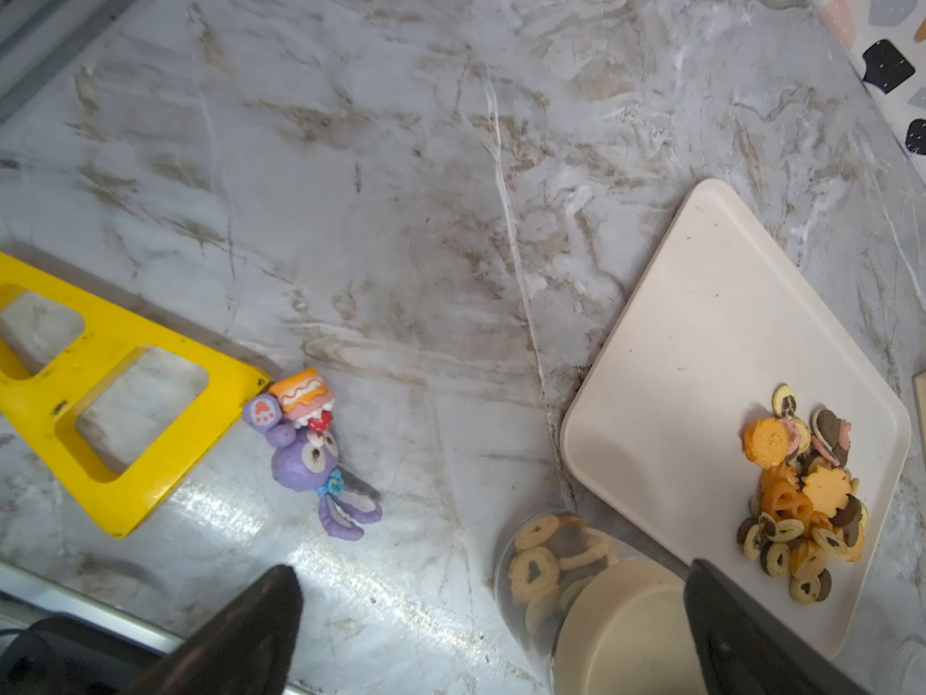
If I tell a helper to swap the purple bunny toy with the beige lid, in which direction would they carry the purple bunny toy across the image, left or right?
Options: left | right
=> right
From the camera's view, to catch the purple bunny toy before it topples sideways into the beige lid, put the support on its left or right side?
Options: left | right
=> right
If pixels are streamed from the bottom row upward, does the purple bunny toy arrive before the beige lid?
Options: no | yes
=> no
